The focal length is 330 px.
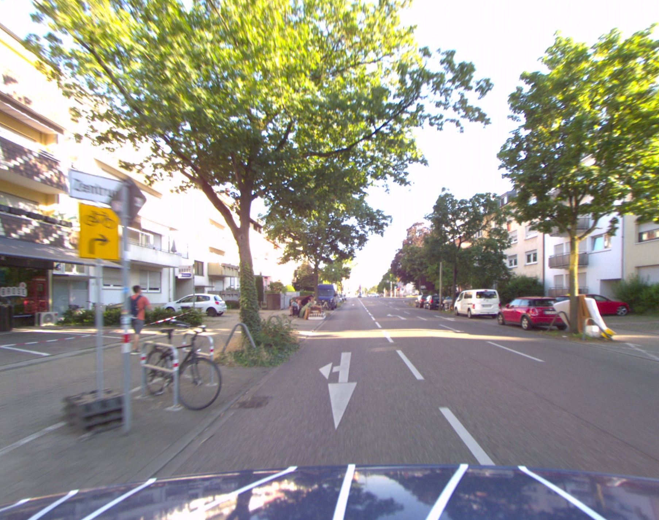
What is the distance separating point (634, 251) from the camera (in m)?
20.4

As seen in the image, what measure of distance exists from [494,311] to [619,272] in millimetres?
10474

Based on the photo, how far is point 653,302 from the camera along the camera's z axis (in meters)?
17.7

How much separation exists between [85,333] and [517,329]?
18.0 metres

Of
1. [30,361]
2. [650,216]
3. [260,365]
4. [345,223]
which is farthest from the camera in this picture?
[345,223]

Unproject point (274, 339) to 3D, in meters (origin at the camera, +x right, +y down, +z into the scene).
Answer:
(-1.54, 2.31, 9.54)

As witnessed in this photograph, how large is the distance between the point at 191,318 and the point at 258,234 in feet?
118

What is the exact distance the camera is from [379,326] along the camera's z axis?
50.5 ft

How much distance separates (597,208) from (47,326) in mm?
22363

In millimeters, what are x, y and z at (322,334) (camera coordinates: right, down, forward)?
(-254, 3172, 13833)

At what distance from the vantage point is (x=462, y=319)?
20125 mm

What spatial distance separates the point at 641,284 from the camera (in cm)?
1890

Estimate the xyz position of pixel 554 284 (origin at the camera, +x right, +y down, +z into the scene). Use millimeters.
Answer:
(20709, 2224, 29038)

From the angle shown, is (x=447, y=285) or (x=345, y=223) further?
(x=447, y=285)

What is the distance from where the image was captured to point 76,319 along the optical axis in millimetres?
15855

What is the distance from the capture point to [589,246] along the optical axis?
81.0ft

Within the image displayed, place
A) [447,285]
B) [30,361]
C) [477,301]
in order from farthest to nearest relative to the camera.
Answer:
[447,285], [477,301], [30,361]

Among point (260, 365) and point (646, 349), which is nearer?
point (260, 365)

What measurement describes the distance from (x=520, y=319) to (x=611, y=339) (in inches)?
151

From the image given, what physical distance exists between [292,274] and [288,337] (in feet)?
218

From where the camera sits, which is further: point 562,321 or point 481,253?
point 481,253

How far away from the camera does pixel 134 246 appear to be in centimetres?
2022

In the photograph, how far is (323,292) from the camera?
34.0 meters
